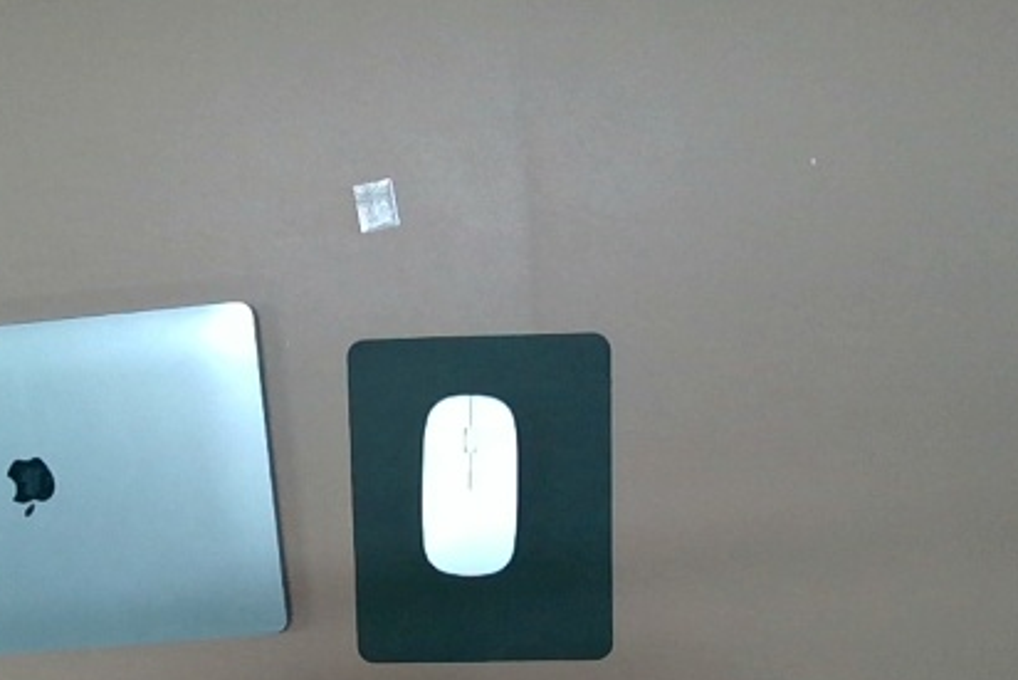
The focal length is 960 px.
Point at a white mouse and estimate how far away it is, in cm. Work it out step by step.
Pixel: (473, 433)
Opposite edges: (470, 396), (470, 574)
Span in the image = 574 - 396 = 178 px
Physical span ≈ 11.3 cm
Distance from the camera = focal length × physical span / span in the image = 960 × 11.3 / 178 = 60.9 cm
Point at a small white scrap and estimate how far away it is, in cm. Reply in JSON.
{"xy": [374, 199], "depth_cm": 59.2}
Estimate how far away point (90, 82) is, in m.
0.595
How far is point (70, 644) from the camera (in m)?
0.629
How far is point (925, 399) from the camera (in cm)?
58.5
